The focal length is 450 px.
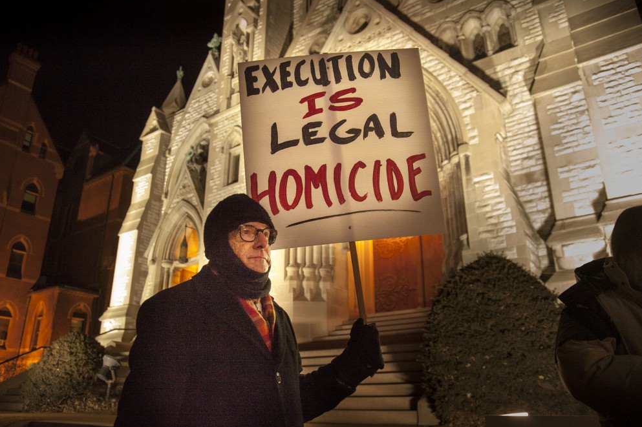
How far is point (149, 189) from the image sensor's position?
53.9 feet

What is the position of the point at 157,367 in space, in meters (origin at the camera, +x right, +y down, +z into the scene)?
(-0.52, 0.49, 1.44)

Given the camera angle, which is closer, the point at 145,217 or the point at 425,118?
the point at 425,118

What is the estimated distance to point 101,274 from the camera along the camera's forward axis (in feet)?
68.5

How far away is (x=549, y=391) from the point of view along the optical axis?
4.64 m

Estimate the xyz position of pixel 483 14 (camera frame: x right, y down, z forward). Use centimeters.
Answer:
(388, -476, 1081)

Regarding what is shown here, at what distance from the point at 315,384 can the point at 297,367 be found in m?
0.18

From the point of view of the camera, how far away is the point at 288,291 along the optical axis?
396 inches

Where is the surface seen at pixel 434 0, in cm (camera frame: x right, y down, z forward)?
(301, -562, 1194)

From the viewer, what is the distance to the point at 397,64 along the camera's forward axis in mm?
2918

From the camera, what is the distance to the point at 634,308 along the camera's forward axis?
1664 mm

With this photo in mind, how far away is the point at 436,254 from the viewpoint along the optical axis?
35.1 feet

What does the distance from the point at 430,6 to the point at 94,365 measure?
38.7ft

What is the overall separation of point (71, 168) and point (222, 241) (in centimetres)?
2859

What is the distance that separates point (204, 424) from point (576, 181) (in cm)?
807

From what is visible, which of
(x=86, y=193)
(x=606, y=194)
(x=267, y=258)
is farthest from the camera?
(x=86, y=193)

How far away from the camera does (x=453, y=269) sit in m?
8.00

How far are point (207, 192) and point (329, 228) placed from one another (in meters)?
11.5

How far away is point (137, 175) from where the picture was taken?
17.0 meters

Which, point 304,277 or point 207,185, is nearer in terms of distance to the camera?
point 304,277

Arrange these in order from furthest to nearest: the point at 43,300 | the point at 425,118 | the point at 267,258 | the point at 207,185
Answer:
the point at 43,300
the point at 207,185
the point at 425,118
the point at 267,258

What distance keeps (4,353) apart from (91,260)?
5.07m

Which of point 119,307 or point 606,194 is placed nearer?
point 606,194
